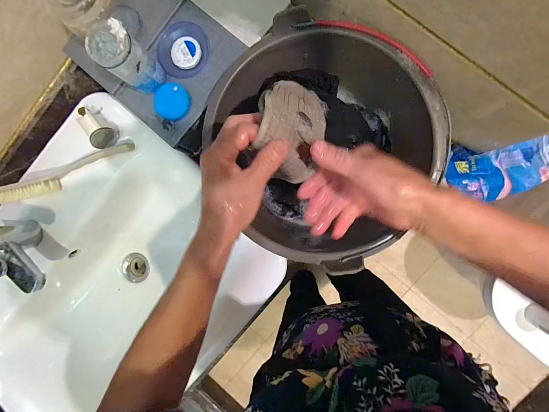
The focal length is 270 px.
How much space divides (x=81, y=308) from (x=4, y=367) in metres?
0.139

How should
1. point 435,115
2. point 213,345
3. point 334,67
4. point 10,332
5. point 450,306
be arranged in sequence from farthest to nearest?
point 450,306 → point 10,332 → point 213,345 → point 334,67 → point 435,115

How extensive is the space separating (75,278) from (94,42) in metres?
0.440

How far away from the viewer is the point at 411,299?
114.1 centimetres

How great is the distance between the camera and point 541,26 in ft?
0.643

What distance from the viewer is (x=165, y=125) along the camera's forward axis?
0.374 metres

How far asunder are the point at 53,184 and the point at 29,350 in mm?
328

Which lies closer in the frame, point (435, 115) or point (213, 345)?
point (435, 115)

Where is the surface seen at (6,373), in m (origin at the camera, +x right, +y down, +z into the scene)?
(-0.481, 0.301, 0.482)

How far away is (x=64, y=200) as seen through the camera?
0.449m

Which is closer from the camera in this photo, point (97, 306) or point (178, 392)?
point (178, 392)

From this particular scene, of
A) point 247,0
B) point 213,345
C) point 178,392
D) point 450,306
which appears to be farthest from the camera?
point 450,306

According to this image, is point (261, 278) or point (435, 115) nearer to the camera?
point (435, 115)

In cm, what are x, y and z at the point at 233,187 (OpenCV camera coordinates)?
(-3.4, -1.6, 22.7)

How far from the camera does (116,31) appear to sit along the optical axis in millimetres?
288

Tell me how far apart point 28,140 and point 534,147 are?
2.752ft

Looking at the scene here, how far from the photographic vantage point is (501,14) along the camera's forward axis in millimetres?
208

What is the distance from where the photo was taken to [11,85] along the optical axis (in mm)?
402

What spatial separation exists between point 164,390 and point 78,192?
0.357 meters

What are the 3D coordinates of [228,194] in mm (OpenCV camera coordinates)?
(-38, -10, 226)

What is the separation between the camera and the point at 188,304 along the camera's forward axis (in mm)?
248

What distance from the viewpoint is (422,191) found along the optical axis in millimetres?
212

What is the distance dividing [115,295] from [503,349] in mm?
1427
